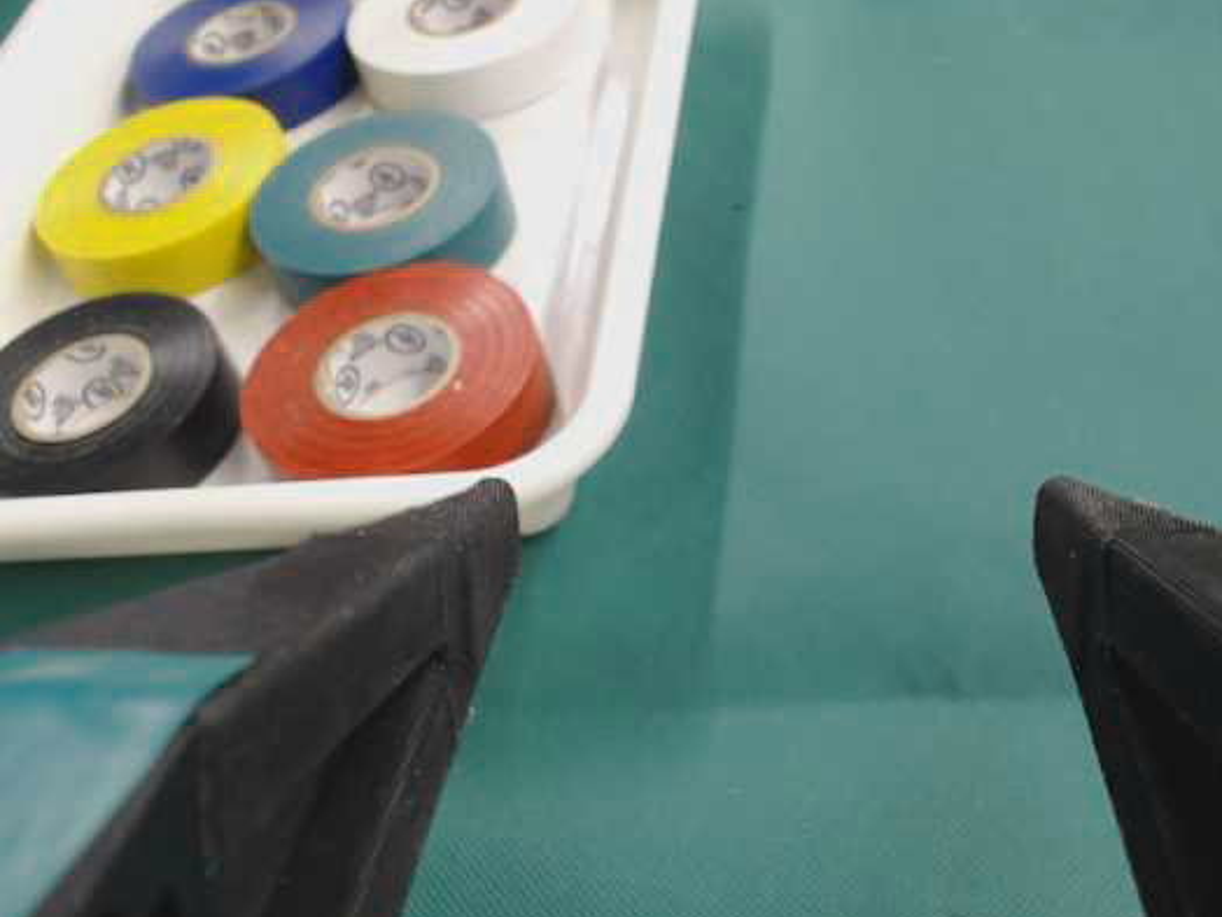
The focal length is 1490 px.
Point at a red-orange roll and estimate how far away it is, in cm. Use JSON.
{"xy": [411, 369], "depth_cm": 39.2}
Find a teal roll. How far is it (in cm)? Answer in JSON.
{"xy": [390, 190], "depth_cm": 43.2}
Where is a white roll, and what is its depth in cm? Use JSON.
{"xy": [474, 31], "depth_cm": 46.6}
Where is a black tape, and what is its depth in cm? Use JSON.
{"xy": [173, 435], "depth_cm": 36.5}
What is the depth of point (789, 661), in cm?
31.4
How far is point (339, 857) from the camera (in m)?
0.131
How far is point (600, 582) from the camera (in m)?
0.337
